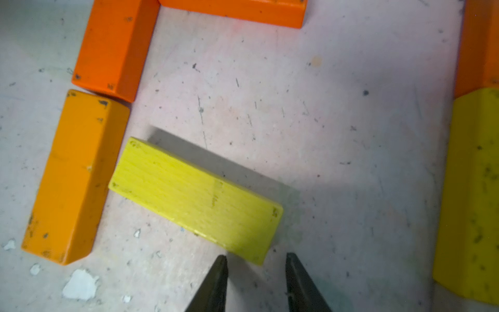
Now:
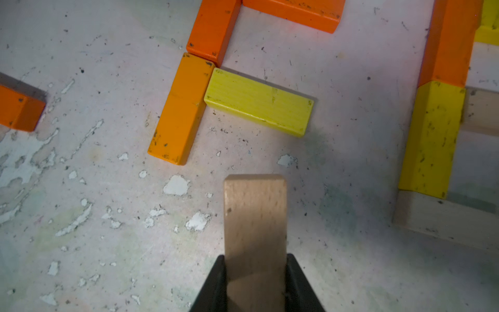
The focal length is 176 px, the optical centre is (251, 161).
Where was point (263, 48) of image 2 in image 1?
[195, 66]
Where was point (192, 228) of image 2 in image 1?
out of view
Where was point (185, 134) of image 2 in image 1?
[74, 217]
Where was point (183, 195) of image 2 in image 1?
[90, 300]
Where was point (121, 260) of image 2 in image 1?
out of view
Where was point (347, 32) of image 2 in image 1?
[323, 22]
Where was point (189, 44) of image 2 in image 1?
[75, 77]
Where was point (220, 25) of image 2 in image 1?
[118, 41]
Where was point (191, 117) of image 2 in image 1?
[83, 189]
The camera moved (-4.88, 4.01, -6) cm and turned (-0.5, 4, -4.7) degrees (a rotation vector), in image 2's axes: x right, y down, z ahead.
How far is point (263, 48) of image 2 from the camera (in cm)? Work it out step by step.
Match in image 1: (195, 66)
Lens distortion: small, but non-square pixels can throw off triangulation
Estimated depth ≈ 16.6 cm
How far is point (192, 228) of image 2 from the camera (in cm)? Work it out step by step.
Match in image 1: out of view, so can't triangulate
Estimated depth ≈ 15.6 cm
